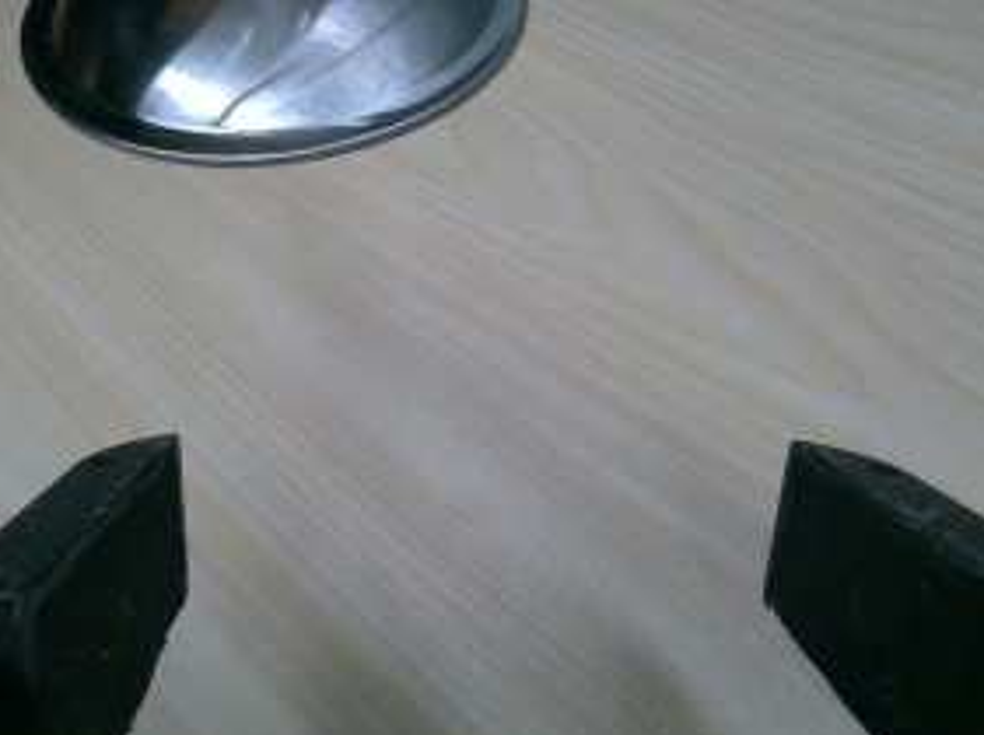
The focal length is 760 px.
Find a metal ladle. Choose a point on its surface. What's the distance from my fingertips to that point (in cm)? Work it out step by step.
Where the fingertips would meet: at (461, 464), depth ≈ 11.2 cm
Metal ladle: at (194, 78), depth ≈ 20.2 cm
Ahead = object depth - fingertip depth = 20.2 - 11.2 = 9.0 cm
Right of the fingertips ≈ -6.4 cm
Down from the fingertips ≈ -9.7 cm
Total distance = sqrt(ahead^2 + right^2 + down^2) = sqrt(9.0^2 + (-6.4)^2 + (-9.7)^2) = 14.7 cm
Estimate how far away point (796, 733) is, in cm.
11.7
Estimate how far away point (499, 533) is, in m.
0.136
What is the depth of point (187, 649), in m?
0.127
